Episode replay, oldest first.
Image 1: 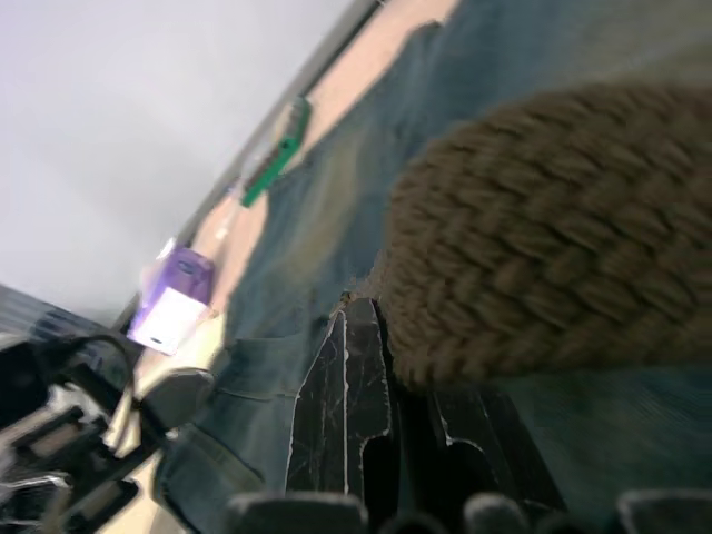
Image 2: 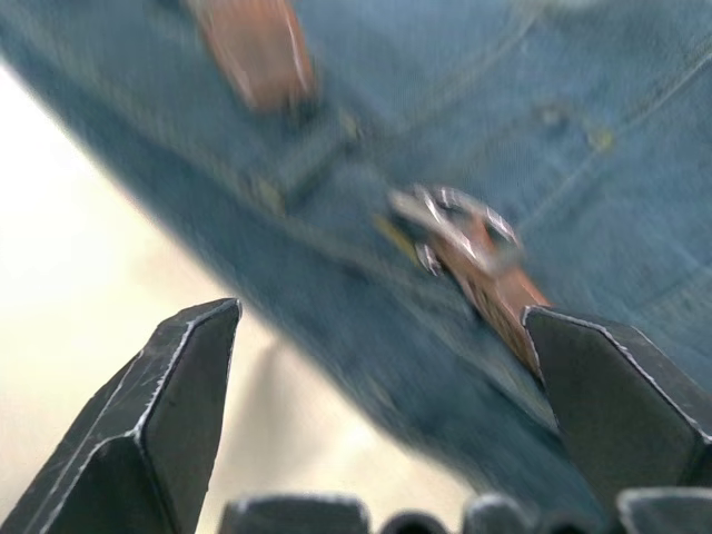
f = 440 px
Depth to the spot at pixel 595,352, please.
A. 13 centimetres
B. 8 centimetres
B. 8 centimetres

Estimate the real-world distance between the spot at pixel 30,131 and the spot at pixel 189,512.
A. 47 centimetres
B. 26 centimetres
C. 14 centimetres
C. 14 centimetres

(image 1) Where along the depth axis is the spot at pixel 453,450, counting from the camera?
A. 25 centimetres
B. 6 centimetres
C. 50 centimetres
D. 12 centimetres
B. 6 centimetres

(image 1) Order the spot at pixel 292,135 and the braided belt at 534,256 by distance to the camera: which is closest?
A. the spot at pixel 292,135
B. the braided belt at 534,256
B. the braided belt at 534,256

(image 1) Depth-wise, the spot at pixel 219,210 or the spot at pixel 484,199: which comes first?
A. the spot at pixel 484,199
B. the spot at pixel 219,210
A. the spot at pixel 484,199

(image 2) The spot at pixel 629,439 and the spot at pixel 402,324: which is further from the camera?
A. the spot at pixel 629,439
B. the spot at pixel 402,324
B. the spot at pixel 402,324

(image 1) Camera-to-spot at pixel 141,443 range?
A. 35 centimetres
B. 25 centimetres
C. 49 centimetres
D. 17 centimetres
B. 25 centimetres

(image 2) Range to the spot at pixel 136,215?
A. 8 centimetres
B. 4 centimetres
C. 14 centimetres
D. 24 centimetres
C. 14 centimetres

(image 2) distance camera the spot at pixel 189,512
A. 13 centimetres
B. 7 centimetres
B. 7 centimetres

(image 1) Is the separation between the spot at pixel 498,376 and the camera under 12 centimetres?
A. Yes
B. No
A. Yes

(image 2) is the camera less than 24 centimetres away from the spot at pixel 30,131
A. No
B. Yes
B. Yes

